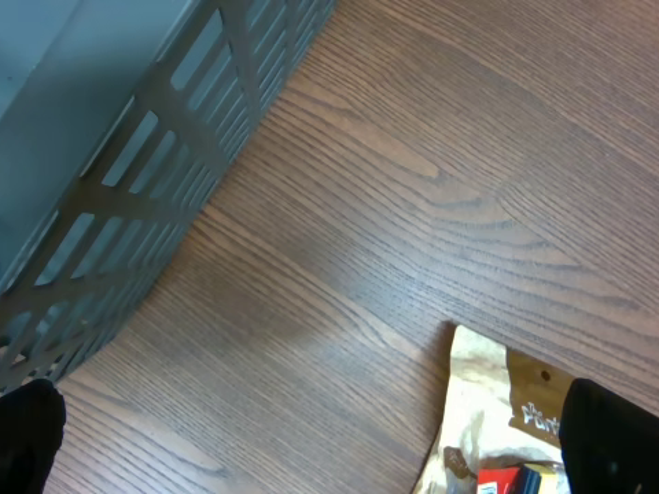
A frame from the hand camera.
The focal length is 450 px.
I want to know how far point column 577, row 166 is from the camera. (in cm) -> 35.8 centimetres
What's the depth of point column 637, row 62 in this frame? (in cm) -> 36.3 centimetres
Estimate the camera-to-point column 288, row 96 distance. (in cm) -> 34.5 centimetres
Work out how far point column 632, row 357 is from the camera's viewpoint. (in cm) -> 35.8 centimetres
